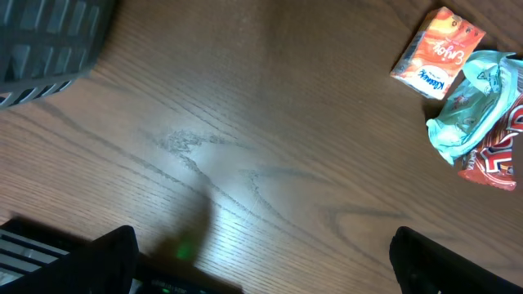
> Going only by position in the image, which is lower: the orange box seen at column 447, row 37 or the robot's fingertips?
The robot's fingertips are lower in the image.
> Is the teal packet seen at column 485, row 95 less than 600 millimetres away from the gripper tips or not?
yes
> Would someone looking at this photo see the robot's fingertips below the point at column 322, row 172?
Yes.
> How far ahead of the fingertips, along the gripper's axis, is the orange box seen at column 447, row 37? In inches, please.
Approximately 7.9 inches.
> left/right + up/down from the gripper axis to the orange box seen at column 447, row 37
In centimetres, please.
You'd move 17.7 centimetres right and 5.5 centimetres up.
